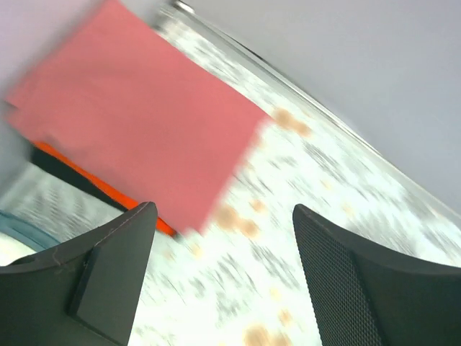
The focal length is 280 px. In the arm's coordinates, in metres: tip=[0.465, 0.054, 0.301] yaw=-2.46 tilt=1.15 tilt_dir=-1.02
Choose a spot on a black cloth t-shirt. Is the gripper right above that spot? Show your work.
Black cloth t-shirt: at (68, 173)
Spot straight below the gripper: (171, 233)
Gap right in the image: about -0.141 m
Gap up in the image: about 0.075 m
Image right, in the arm's axes = (cos(yaw), sin(yaw)) = (cos(-2.46), sin(-2.46)) = (-0.777, -0.630)
Image up, in the arm's axes = (-sin(yaw), cos(yaw)) = (0.630, -0.777)
Move = gap right * image right + gap up * image up = -0.141 * (-0.777, -0.630) + 0.075 * (0.630, -0.777) = (0.157, 0.031) m
Goal = tip + move = (0.465, 0.054) + (0.157, 0.031) = (0.622, 0.085) m
Distance to move = sqrt(0.157^2 + 0.031^2) = 0.160 m
Lined up (within 0.02 m)? 0.160 >= 0.02, so no
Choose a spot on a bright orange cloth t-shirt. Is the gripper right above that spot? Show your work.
Bright orange cloth t-shirt: at (108, 189)
Spot straight below the gripper: (171, 233)
Gap right in the image: about -0.086 m
Gap up in the image: about 0.052 m
Image right, in the arm's axes = (cos(yaw), sin(yaw)) = (cos(-2.46), sin(-2.46)) = (-0.777, -0.630)
Image up, in the arm's axes = (-sin(yaw), cos(yaw)) = (0.630, -0.777)
Move = gap right * image right + gap up * image up = -0.086 * (-0.777, -0.630) + 0.052 * (0.630, -0.777) = (0.100, 0.014) m
Goal = tip + move = (0.465, 0.054) + (0.100, 0.014) = (0.565, 0.068) m
Distance to move = sqrt(0.100^2 + 0.014^2) = 0.101 m
Lined up (within 0.02 m)? 0.101 >= 0.02, so no
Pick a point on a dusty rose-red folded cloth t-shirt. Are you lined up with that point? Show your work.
Dusty rose-red folded cloth t-shirt: at (137, 122)
Spot straight below the gripper: (171, 233)
Gap right in the image: about -0.057 m
Gap up in the image: about 0.133 m
Image right, in the arm's axes = (cos(yaw), sin(yaw)) = (cos(-2.46), sin(-2.46)) = (-0.777, -0.630)
Image up, in the arm's axes = (-sin(yaw), cos(yaw)) = (0.630, -0.777)
Move = gap right * image right + gap up * image up = -0.057 * (-0.777, -0.630) + 0.133 * (0.630, -0.777) = (0.128, -0.067) m
Goal = tip + move = (0.465, 0.054) + (0.128, -0.067) = (0.593, -0.013) m
Distance to move = sqrt(0.128^2 + (-0.067)^2) = 0.144 m
Lined up (within 0.02 m)? 0.144 >= 0.02, so no
